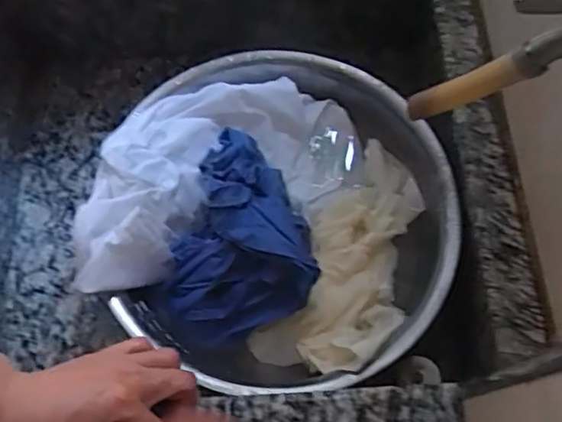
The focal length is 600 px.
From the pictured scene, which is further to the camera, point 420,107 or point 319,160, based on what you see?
point 319,160

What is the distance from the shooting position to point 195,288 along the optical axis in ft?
1.903

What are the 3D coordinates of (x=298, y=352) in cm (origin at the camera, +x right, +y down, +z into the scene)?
(1.7, 14.0, 58.8)

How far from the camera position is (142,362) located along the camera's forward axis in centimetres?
44.1

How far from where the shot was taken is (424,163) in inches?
25.93

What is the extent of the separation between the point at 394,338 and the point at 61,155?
453 millimetres

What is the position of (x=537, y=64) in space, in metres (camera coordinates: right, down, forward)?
(0.160, -0.091, 0.373)

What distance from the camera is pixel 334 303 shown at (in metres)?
0.596

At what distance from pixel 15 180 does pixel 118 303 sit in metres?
0.244

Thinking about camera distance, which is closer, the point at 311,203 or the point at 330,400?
the point at 330,400

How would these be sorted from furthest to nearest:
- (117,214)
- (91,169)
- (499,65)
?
(91,169) → (117,214) → (499,65)

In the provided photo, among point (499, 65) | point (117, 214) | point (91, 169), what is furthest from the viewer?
point (91, 169)

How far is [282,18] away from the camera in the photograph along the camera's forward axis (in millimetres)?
747

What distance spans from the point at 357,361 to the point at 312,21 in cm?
44.1

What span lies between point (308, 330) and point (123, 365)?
0.697ft

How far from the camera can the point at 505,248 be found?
0.519 meters

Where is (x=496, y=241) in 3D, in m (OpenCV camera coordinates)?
(0.189, 0.026, 0.522)

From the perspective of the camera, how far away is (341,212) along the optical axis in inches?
25.10

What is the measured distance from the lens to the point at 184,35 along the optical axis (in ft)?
2.418

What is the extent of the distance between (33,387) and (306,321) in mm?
272

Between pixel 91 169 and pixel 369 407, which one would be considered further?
pixel 91 169

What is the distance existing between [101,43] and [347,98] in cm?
32.0

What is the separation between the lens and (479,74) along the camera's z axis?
395 millimetres
